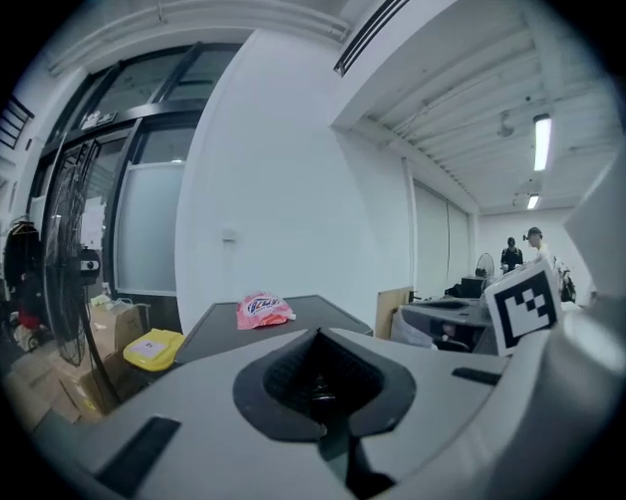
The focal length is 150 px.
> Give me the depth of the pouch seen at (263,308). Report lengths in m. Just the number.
0.55
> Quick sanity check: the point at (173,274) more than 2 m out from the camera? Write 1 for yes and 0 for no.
0
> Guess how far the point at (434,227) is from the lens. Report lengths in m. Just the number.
2.15
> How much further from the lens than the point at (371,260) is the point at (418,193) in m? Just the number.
0.61
